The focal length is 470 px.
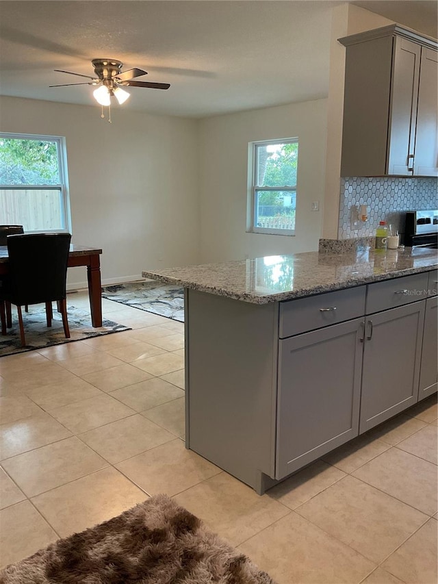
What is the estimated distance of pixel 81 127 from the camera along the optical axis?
6.18m

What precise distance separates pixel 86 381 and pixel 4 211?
3404 millimetres

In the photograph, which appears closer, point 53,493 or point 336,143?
point 53,493

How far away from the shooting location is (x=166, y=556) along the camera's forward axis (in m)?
1.68

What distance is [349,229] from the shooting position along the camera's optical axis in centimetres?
327

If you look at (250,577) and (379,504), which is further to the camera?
(379,504)

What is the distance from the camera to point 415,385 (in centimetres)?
275

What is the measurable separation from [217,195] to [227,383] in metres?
5.47

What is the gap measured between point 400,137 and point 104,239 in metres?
4.62

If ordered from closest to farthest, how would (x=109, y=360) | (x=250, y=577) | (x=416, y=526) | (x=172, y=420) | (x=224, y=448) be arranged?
(x=250, y=577) < (x=416, y=526) < (x=224, y=448) < (x=172, y=420) < (x=109, y=360)

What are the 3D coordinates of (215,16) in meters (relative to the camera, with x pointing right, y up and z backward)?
(-0.02, 1.77, -3.04)

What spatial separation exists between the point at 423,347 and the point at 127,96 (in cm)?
314

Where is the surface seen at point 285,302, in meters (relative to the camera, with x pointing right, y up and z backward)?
(0.26, -0.04, -1.87)

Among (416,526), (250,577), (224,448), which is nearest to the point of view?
(250,577)

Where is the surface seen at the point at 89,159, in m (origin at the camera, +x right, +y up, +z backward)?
(-1.72, 1.77, -6.32)

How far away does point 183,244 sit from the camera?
7582mm

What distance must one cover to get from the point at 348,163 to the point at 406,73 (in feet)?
1.99

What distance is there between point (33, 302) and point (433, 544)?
136 inches

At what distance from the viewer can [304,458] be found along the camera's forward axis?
2.12m

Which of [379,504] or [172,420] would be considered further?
[172,420]

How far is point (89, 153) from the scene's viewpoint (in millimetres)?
6316

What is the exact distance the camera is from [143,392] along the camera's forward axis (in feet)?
10.4

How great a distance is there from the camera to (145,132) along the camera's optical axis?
22.3ft
